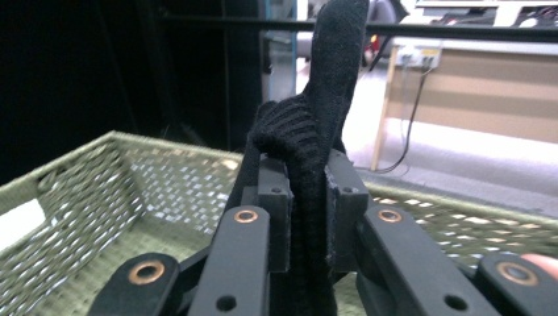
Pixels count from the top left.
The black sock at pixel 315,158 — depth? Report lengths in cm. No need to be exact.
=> approx. 9 cm
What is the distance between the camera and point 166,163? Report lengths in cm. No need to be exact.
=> approx. 28 cm
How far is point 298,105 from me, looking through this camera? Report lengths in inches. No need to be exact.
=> approx. 4 in
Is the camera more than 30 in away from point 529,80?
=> yes
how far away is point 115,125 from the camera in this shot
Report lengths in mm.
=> approx. 1378 mm
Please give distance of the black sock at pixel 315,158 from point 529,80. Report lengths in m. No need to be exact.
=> approx. 1.44 m
